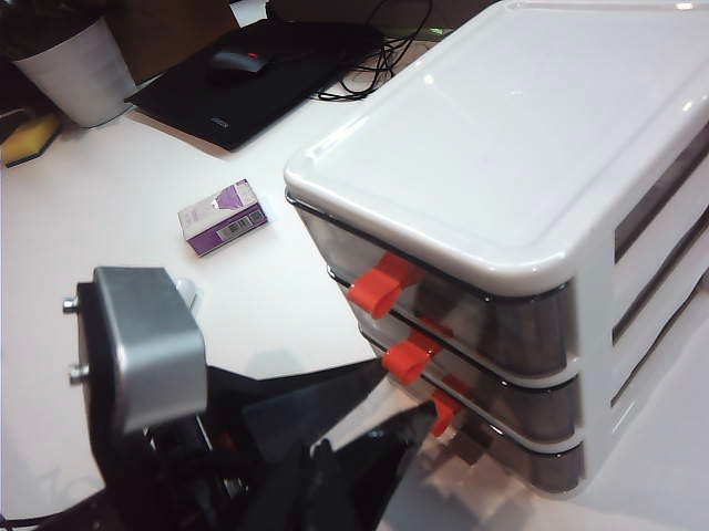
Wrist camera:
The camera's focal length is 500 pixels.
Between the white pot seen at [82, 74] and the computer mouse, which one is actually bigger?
The white pot
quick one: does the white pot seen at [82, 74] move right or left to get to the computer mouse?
Right
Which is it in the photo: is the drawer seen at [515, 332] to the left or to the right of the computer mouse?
Right
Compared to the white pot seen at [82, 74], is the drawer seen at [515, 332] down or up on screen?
Down
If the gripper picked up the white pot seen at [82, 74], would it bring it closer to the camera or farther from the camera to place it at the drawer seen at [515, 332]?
Closer
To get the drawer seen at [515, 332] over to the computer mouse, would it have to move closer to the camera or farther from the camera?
Farther
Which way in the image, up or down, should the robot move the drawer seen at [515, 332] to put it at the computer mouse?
Up
